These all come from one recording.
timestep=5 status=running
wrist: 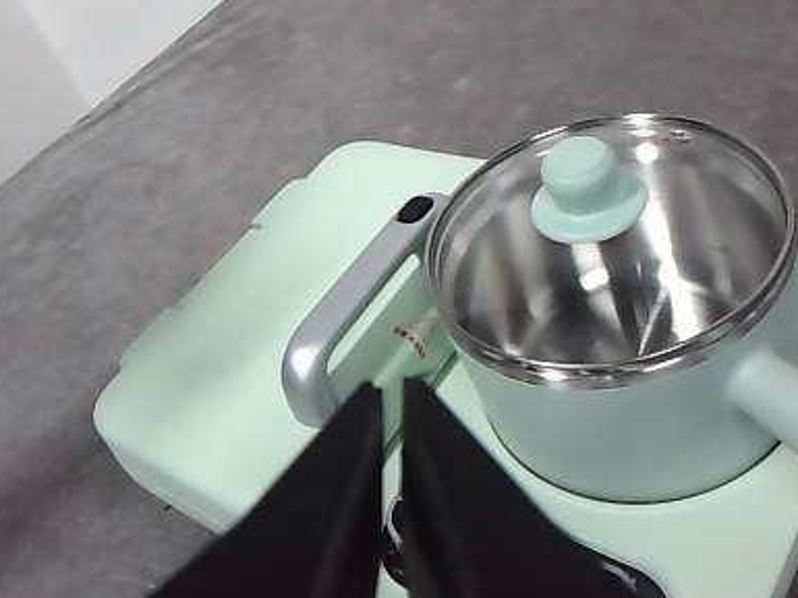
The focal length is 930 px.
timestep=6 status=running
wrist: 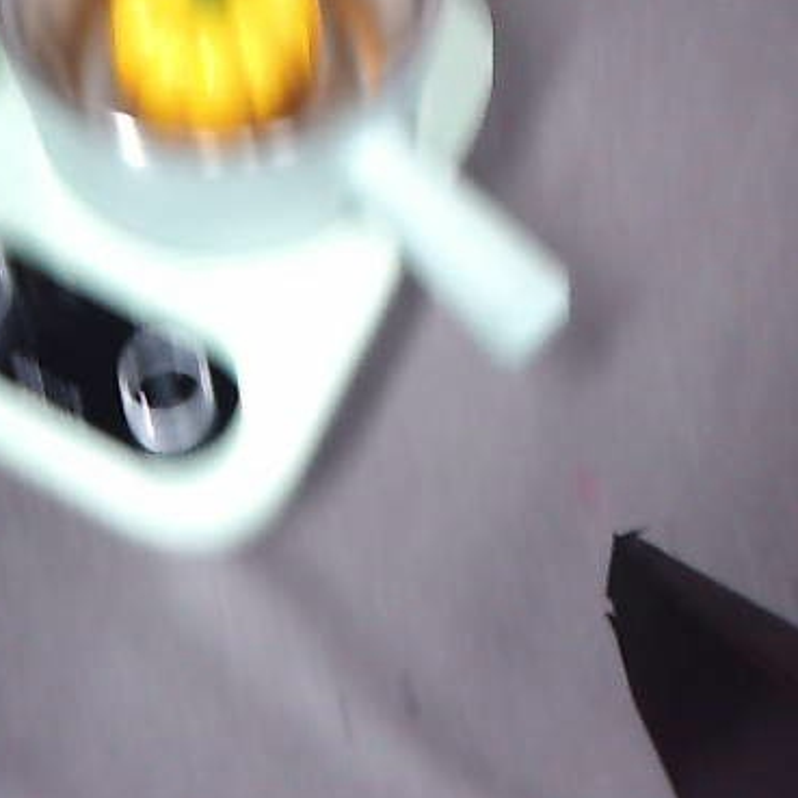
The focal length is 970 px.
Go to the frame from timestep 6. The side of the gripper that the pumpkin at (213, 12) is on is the left.
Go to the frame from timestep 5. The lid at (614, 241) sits 30.2 cm from the gripper's fingertips.
